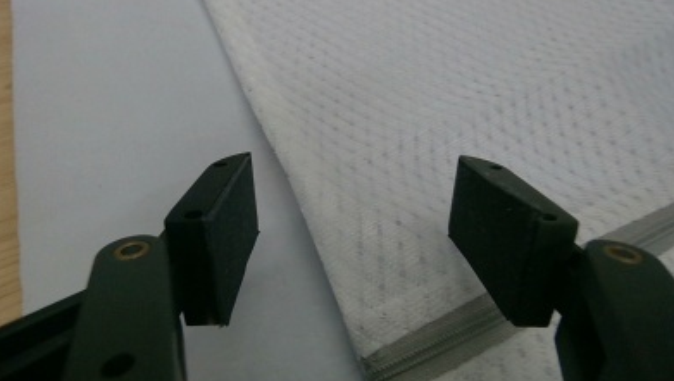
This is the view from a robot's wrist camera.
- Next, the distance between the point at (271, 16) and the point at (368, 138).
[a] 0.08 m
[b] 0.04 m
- a
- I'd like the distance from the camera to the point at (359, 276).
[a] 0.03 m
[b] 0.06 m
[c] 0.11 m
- c
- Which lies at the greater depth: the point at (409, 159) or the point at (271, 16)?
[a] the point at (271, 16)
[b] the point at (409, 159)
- a
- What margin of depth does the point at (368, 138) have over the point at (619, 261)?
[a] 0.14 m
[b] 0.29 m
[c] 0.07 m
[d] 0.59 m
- c
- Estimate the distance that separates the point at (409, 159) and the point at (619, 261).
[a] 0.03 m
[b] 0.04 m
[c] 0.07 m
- c
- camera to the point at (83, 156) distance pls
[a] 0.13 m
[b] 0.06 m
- a
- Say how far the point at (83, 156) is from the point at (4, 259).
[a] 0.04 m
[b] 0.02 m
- a
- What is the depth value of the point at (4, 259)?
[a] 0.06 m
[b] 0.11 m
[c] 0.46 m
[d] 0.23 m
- b
